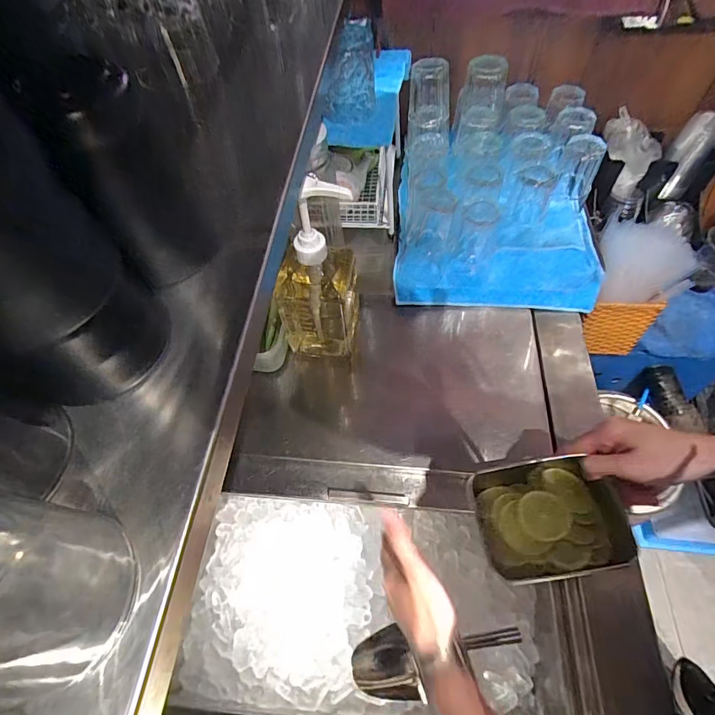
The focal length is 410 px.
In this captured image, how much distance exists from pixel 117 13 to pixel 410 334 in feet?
1.66

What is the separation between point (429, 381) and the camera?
2.028 feet

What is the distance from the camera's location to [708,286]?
32.53 inches

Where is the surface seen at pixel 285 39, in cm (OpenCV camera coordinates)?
(-8.7, -38.4, 49.7)

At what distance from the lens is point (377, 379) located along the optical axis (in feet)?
2.04

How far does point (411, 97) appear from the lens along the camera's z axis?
0.71 metres

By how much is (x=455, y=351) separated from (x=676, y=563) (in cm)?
104.0

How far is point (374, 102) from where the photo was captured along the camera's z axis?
620 millimetres

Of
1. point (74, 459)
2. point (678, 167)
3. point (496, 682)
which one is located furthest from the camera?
point (678, 167)

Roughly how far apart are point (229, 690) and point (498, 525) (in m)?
0.39

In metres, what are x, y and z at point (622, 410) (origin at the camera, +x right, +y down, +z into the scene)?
(0.546, 0.110, 0.851)

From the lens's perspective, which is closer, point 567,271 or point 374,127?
point 374,127

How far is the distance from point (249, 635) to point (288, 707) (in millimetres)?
91

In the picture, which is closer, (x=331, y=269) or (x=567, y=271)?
(x=331, y=269)

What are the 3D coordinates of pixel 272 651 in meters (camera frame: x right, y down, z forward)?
(-0.108, 0.375, 0.527)

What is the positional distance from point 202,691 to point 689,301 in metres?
1.05

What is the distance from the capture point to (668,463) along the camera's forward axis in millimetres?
357

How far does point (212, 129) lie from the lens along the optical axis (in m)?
0.50

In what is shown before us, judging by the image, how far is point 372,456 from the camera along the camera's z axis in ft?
1.83

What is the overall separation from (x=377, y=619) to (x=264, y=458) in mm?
265

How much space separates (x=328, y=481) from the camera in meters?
0.56

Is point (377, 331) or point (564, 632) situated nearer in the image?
point (564, 632)

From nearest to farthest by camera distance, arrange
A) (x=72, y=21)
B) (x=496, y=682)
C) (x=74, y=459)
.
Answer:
(x=74, y=459), (x=72, y=21), (x=496, y=682)
